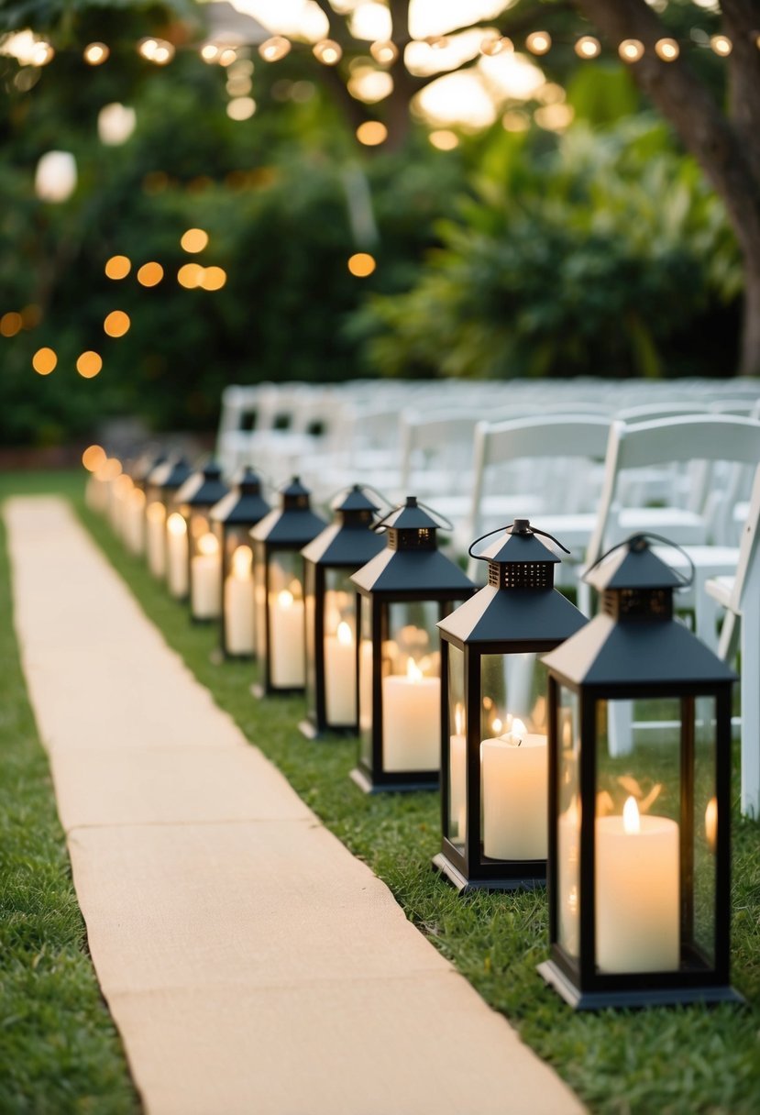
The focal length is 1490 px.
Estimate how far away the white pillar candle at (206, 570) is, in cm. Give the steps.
Opposite edges: (205, 533), (205, 621)
Actual size ~ 36.9 cm
Size in pixels = 621 - 533 = 88 px
Distance from the camera = focal length * actual size / size in pixels = 1490 * 36.9 / 88 = 624.8 cm
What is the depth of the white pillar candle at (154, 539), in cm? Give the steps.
Opposite edges: (155, 501), (155, 576)
Actual size ~ 39.5 cm
Size in pixels = 576 - 501 = 75 px
Distance from the camera = focal length * actual size / size in pixels = 1490 * 39.5 / 75 = 784.7 cm
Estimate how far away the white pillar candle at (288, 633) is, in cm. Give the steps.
Opposite edges: (286, 589), (287, 689)
Actual size ~ 30.9 cm
Size in pixels = sqrt((287 - 286)**2 + (689 - 589)**2) = 100 px
Distance from the camera = focal length * actual size / size in pixels = 1490 * 30.9 / 100 = 460.4 cm
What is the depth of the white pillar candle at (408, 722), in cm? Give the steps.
Opposite edges: (410, 658), (409, 772)
Actual size ~ 26.8 cm
Size in pixels = sqrt((410 - 409)**2 + (772 - 658)**2) = 114 px
Distance from the camera = focal length * actual size / size in pixels = 1490 * 26.8 / 114 = 350.3 cm
